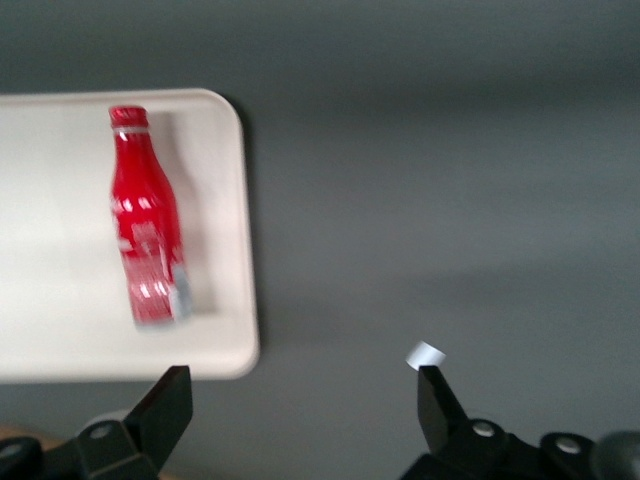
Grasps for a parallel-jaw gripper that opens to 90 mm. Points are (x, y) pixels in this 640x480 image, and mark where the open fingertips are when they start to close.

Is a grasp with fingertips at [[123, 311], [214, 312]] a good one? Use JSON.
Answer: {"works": false, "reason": "off_balance"}

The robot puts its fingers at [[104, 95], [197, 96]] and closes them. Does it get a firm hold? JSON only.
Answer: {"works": false, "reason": "slips"}

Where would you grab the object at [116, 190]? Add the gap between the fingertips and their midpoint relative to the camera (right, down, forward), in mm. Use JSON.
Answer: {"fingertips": [[116, 249], [192, 191]], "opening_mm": 89, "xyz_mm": [-151, -17, 340]}

